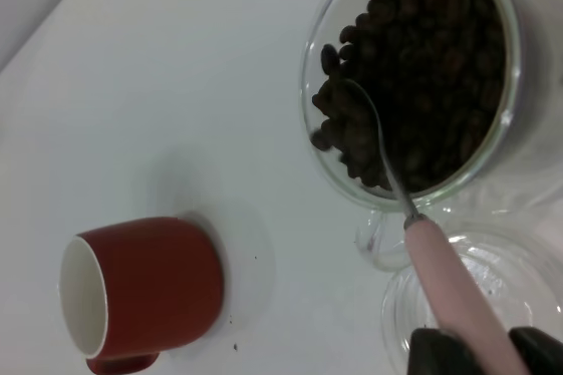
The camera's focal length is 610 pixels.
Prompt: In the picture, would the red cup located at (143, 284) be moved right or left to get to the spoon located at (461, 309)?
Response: right

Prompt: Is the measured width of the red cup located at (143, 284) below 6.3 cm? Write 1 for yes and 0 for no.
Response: 0

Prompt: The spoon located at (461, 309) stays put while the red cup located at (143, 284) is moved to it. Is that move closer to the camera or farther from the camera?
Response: closer

